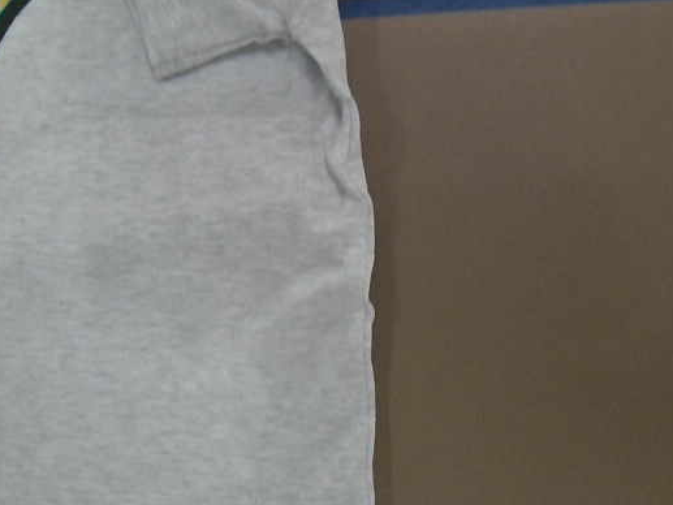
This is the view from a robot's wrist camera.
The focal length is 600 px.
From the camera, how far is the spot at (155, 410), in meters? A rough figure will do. The range from the camera to the spot at (155, 410) is 0.27 m.
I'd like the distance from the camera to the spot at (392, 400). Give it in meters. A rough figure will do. In this image, the depth of the spot at (392, 400) is roughly 0.26 m.
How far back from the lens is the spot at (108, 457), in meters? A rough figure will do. The estimated depth of the spot at (108, 457) from the camera is 0.27 m.
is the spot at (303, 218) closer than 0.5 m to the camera yep
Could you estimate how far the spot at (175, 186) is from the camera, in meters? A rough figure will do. Relative to the camera, the spot at (175, 186) sits at a depth of 0.27 m.
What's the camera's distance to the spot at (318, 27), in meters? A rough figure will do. Along the camera's viewing axis, the spot at (318, 27) is 0.26 m out.
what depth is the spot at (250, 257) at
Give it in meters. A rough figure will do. From the lens, the spot at (250, 257) is about 0.27 m away.
